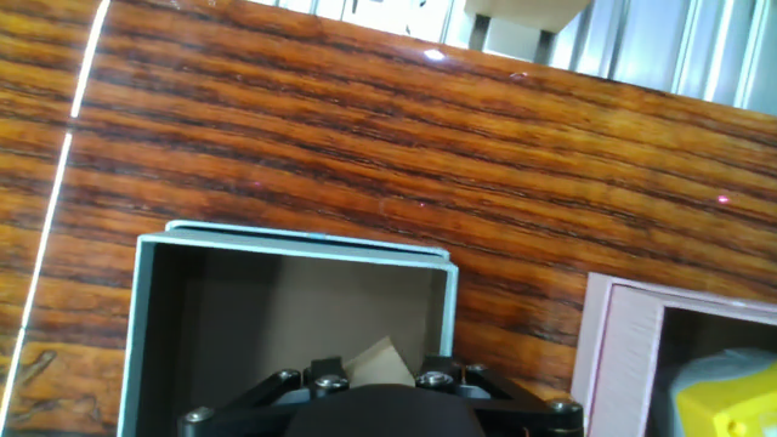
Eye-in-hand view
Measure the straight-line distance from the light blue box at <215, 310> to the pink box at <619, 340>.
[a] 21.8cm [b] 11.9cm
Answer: [a]
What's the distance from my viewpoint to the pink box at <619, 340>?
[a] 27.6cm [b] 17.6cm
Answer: [a]
